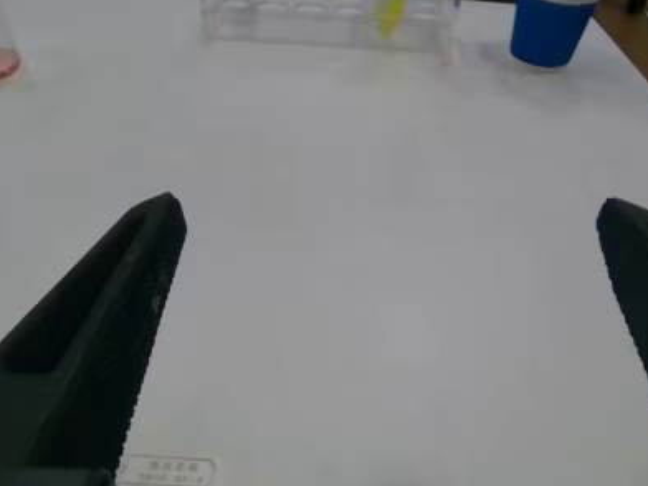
Query: Which one is deeper in the image, the surface at [627, 22] or the white sticker at [171, 468]?
Result: The surface at [627, 22]
Query: Going by depth from the camera, is the surface at [323, 352] the nearer one relative to the surface at [371, 232]? True or false?
Result: True
Query: Where along the depth axis is the surface at [549, 443], counting from the camera, in cm?
Result: 23.5 centimeters
